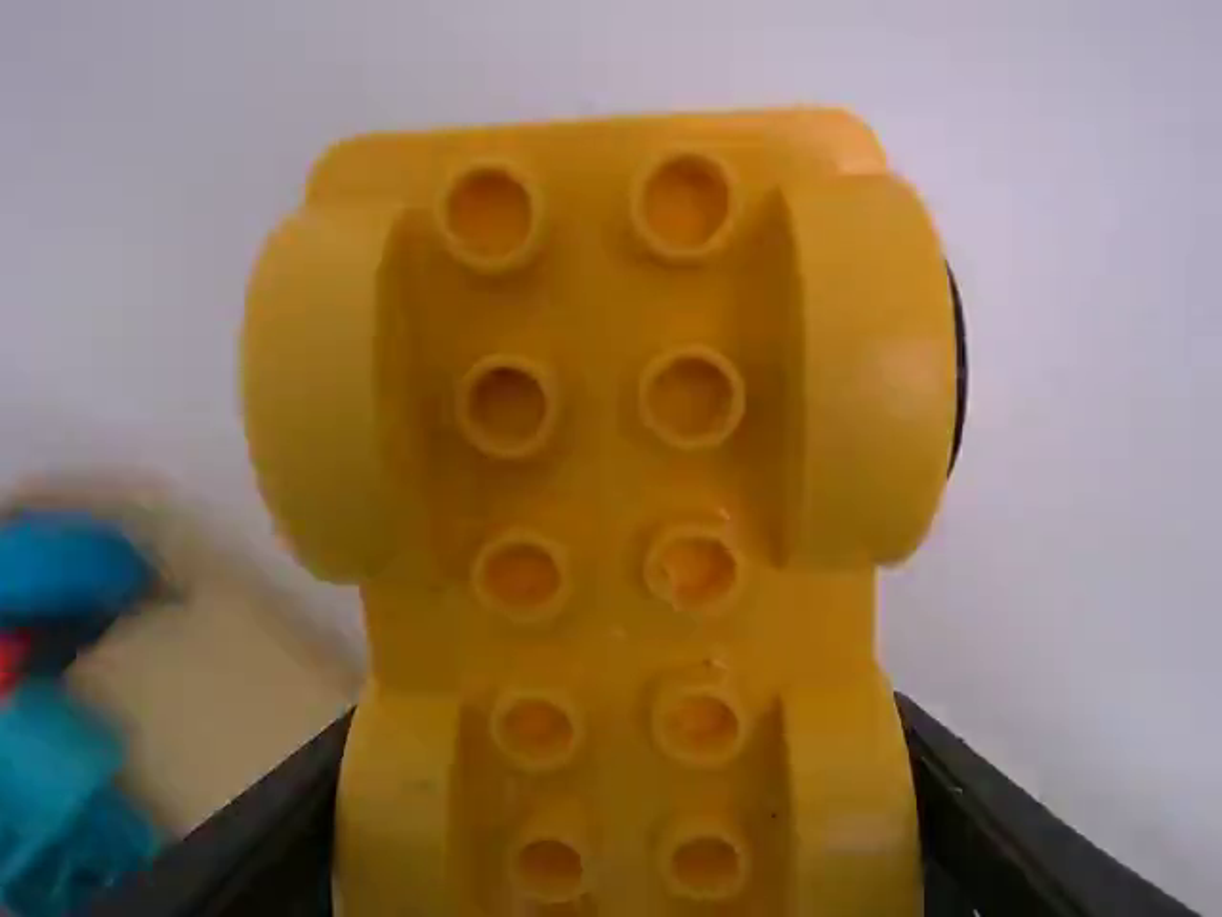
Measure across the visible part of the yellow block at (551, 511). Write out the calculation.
Physical size ≈ 5.7 cm
Edges: (272, 511), (934, 511)
Apparent size = 934 − 272 = 662 px
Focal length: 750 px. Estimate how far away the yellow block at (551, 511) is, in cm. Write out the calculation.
Depth = focal length × physical size ÷ apparent size = 750 × 5.7 ÷ 662 = 6.5 cm
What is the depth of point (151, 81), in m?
0.185
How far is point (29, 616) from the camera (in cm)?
17.4
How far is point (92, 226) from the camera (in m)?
0.193
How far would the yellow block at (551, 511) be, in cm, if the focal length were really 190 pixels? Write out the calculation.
Depth = focal length × physical size ÷ apparent size = 190 × 5.7 ÷ 662 = 1.6 cm
